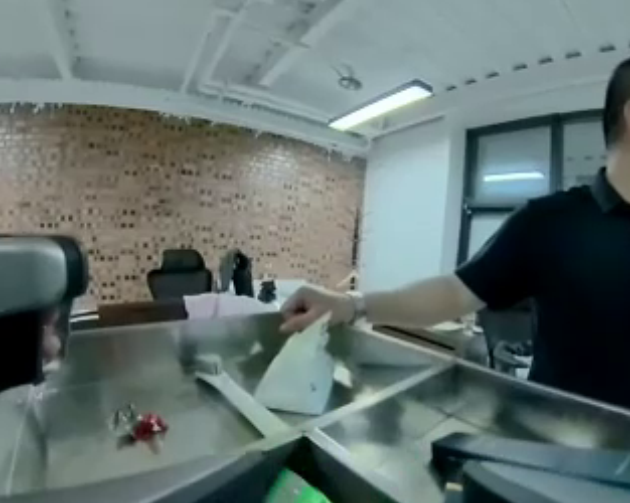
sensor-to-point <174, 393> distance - 38 cm
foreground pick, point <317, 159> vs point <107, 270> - point <107, 270>
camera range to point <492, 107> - 249 cm
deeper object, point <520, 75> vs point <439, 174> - point <439, 174>
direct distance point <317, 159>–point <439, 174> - 160 cm
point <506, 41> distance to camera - 189 cm
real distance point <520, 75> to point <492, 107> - 40 cm
